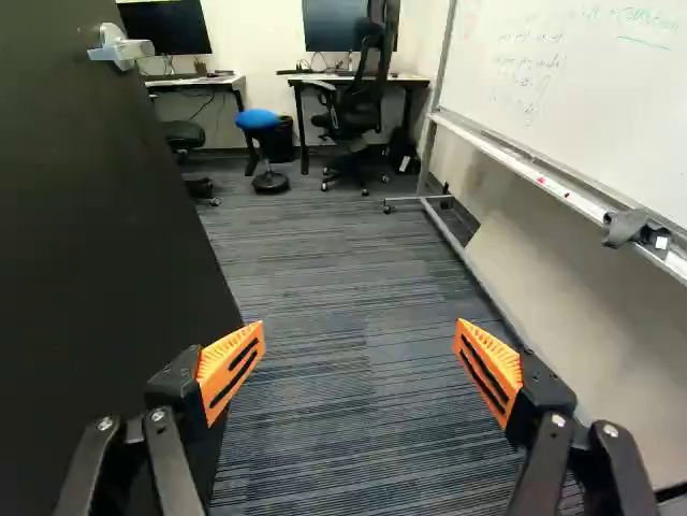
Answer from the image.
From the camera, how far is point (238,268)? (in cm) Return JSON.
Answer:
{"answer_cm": 149.4}
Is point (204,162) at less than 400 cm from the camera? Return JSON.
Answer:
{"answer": true}
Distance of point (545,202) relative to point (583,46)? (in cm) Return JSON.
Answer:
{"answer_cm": 49.7}
